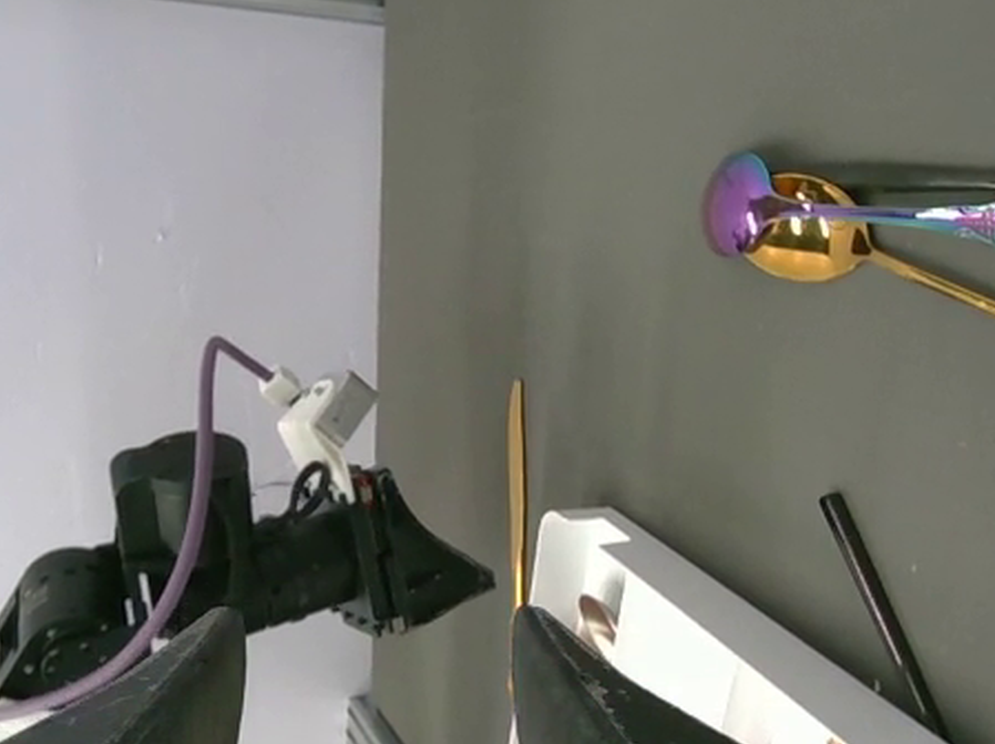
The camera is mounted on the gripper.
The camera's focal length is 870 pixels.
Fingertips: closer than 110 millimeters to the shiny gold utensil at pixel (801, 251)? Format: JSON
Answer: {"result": false}
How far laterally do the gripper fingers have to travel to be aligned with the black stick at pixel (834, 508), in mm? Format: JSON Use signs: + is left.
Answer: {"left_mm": -178}
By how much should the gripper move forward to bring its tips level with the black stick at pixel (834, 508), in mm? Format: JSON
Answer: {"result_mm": 139}
